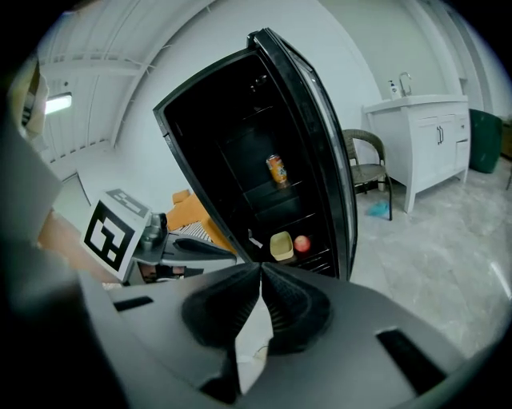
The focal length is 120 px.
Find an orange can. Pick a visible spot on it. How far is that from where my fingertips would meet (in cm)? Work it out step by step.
Where the fingertips would meet: at (251, 260), depth ≈ 10.7 cm
Orange can: at (277, 169), depth ≈ 48.6 cm
Forward = object depth - fingertip depth = 48.6 - 10.7 = 37.9 cm
Right of the fingertips ≈ 8.4 cm
Down from the fingertips ≈ -19.5 cm
Distance = sqrt(forward^2 + right^2 + down^2) = sqrt(37.9^2 + 8.4^2 + (-19.5)^2) = 43.4 cm
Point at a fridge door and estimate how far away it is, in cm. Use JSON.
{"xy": [313, 135], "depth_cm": 25.2}
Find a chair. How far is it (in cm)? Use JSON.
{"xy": [369, 172], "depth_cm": 63.5}
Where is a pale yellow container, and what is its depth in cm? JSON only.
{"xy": [280, 246], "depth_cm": 63.8}
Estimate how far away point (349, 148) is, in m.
0.81
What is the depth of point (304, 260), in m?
0.54
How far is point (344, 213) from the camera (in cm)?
30.9
